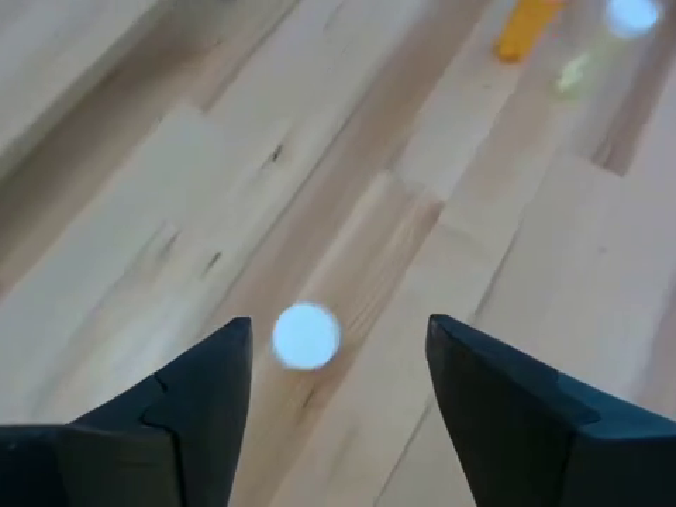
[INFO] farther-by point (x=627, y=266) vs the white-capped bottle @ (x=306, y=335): 10 cm.
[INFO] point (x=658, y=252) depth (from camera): 29 cm.
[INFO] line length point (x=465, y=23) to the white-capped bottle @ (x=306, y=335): 26 cm.
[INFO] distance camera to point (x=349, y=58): 31 cm.
